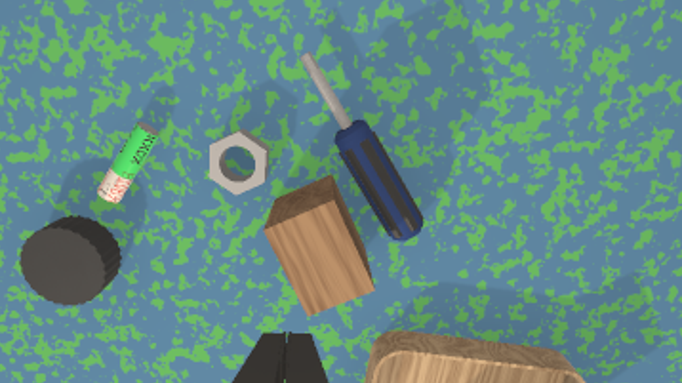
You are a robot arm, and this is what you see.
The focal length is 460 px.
Should the end effector go left or right so it's aligned with the cap at (71, 260)?
Left
Is the block at (319, 246) left or right of the robot hand?
Right
Compute the lateral displacement of the screwdriver at (370, 166) from the center of the fingertips.
Right by 1.6 in
how much do we shift the wrist sideways to center the fingers on the nut at (231, 178)
Left by 1.6 in
In the gripper's frame of reference, is the screwdriver at (370, 166) up or down from the jaws' axis, and how much?
Up by 1.7 in
In the eye-in-hand camera, how far vertically is the block at (319, 246) from the gripper's approach line?
Up by 0.4 in
